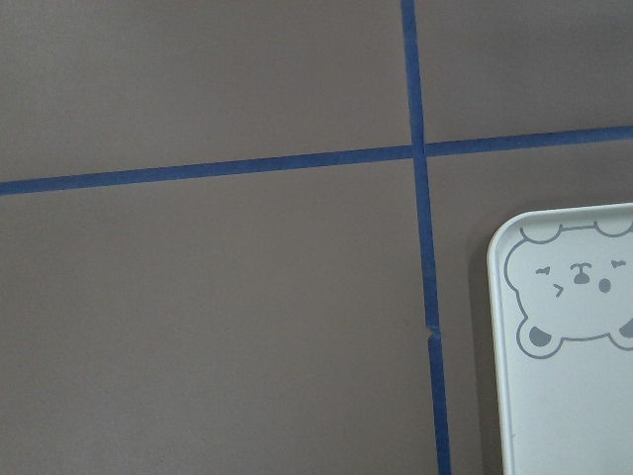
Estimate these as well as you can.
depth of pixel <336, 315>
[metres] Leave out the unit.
0.344
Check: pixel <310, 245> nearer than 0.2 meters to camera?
nope
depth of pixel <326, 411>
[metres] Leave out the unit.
0.346
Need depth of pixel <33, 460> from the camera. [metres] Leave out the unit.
0.351
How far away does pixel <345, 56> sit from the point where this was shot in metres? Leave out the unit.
0.339
